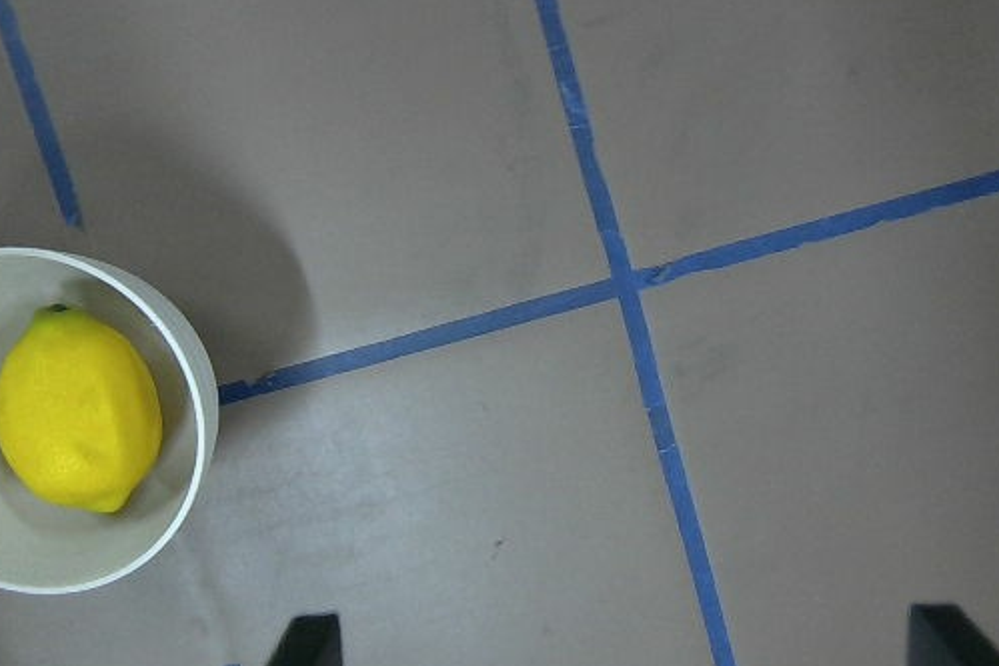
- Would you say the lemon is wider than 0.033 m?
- Yes
